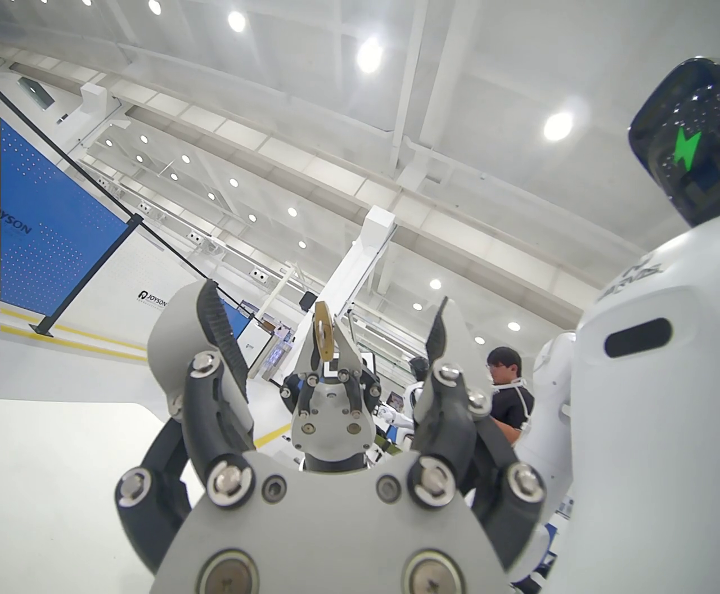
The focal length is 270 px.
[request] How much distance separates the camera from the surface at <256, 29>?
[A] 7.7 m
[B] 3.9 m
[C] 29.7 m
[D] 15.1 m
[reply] B
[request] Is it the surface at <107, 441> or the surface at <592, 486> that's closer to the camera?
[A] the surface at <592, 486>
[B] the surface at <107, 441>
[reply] A
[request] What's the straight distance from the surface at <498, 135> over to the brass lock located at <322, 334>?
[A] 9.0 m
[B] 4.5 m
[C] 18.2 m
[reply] B
